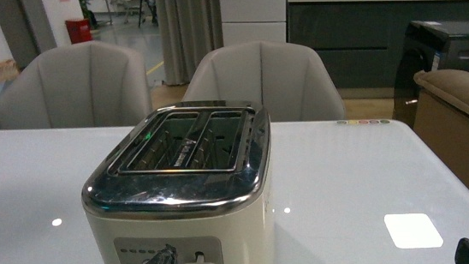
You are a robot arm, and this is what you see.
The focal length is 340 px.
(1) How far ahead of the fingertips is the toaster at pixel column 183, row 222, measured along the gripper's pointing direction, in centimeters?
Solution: About 12.7 cm
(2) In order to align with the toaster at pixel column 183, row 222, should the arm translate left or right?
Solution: Left
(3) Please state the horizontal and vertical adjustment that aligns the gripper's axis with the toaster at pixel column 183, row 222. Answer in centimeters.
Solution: Left: 7.7 cm, then down: 9.0 cm
